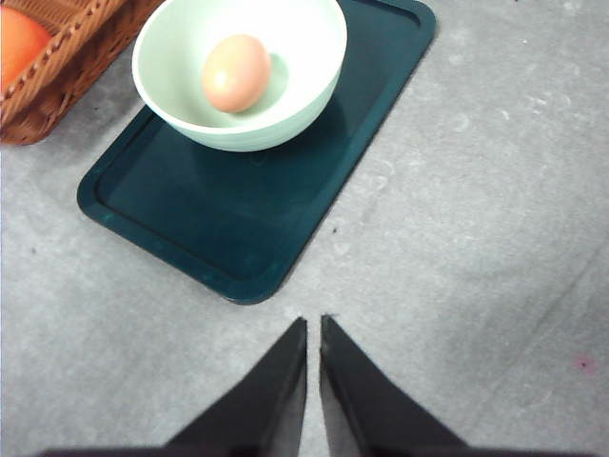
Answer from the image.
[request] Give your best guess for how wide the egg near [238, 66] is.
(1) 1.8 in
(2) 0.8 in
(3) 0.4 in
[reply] 1
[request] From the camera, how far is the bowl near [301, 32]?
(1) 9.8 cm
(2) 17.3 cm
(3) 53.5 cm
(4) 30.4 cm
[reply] 4
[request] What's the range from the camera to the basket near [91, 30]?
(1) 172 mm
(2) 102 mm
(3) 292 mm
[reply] 3
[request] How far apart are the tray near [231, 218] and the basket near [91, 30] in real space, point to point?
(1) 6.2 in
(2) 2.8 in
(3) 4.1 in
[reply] 1
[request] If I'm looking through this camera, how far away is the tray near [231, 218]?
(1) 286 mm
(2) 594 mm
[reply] 1
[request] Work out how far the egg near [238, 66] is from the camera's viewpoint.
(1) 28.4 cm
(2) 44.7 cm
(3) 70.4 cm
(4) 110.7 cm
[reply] 1
